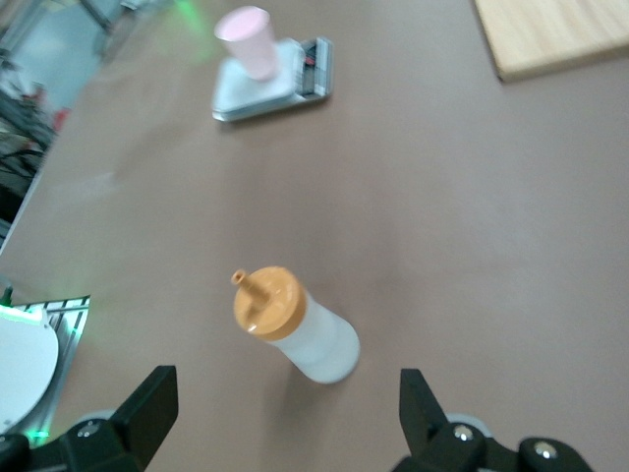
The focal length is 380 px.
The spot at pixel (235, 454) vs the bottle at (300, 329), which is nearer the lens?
Should be the bottle at (300, 329).

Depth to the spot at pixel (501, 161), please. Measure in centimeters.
That's 45.2 cm.

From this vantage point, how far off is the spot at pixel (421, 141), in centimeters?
The depth is 50.6 cm.

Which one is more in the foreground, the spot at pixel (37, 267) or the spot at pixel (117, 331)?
Should be the spot at pixel (117, 331).

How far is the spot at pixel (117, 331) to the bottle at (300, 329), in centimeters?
Looks like 34.9 cm.

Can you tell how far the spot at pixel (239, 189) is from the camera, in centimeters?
That's 57.4 cm.

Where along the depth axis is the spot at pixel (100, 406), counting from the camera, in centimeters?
46.5 cm or so.

